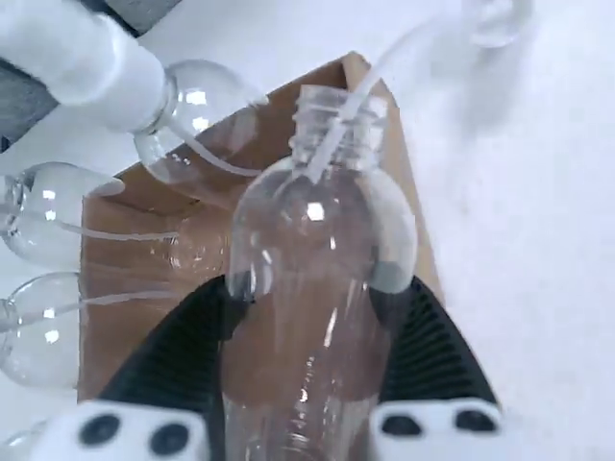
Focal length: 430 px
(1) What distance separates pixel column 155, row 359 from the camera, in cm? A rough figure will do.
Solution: 9
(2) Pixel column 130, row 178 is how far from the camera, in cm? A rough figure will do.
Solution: 22
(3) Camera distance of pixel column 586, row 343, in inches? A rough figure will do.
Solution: 6
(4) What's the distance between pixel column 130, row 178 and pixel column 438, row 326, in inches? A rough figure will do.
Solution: 7
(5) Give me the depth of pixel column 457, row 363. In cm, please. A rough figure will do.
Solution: 9
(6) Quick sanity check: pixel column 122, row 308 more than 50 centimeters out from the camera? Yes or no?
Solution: No.
